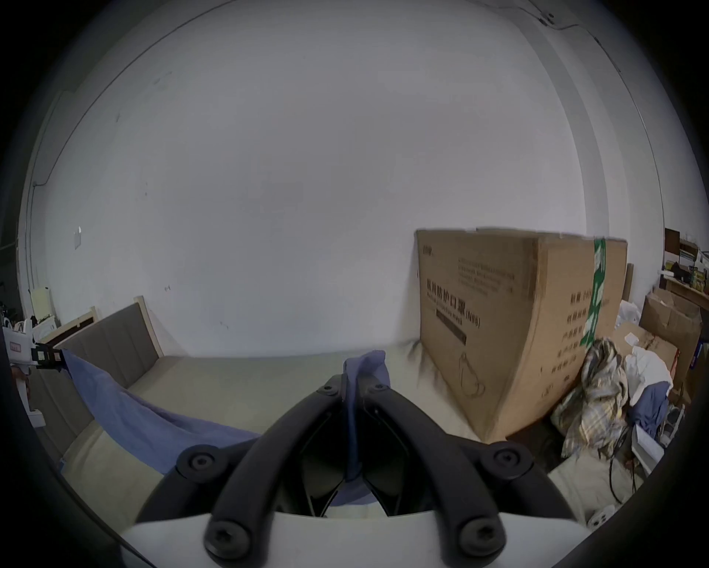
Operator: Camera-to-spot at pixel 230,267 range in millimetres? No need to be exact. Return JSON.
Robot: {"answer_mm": 821}
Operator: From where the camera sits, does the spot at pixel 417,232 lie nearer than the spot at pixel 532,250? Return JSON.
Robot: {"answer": false}
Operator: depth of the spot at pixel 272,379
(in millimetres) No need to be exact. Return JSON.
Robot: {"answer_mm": 734}
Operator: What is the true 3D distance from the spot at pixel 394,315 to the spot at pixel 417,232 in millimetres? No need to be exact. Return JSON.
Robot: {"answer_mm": 368}
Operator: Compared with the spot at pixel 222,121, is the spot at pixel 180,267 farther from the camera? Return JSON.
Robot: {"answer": true}
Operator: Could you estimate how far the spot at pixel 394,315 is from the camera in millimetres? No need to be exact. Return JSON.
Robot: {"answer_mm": 904}
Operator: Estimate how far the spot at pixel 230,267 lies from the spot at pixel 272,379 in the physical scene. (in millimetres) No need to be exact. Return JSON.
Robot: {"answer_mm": 506}
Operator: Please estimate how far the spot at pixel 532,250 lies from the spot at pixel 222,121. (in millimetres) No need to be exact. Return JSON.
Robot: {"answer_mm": 1204}
